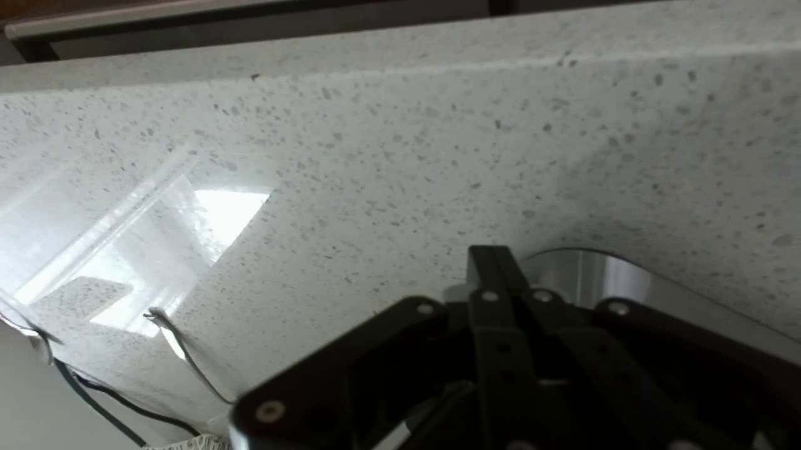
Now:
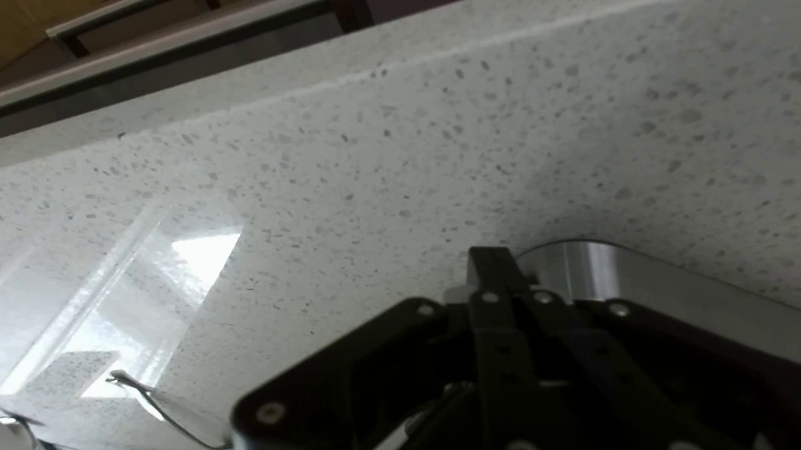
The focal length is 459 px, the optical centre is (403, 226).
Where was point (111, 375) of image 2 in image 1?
[149, 311]
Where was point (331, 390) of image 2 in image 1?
on the gripper
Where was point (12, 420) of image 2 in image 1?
[35, 333]
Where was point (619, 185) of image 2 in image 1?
[784, 229]
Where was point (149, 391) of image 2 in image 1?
[181, 334]
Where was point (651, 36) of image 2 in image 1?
out of view
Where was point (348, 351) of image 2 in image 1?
on the gripper
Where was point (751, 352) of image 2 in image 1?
on the gripper
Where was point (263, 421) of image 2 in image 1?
on the gripper
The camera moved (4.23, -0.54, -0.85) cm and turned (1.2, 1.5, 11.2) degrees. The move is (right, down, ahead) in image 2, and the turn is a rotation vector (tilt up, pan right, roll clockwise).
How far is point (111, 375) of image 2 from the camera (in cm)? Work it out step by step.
Same point in image 1: (149, 311)
Lens distortion: small
Without the rotation = (149, 311) rotated by (-1.2, -1.5, -11.2) degrees = (155, 372)
Disparity in x = 155 - 111 = 44 px
Pixels from centre = 155 - 403 = -248 px
Depth = (focal length × move right - pixels from centre × move ahead) / disparity = (459 × 4.23 - (-248) × (-0.85)) / 44 = (1941.57 - 210.8) / 44 = 1730.77 / 44 = 39.3 cm
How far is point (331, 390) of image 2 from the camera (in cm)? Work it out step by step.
Same point in image 1: it moves with the camera, so can't triangulate
Depth by eye ≈ 9.1 cm
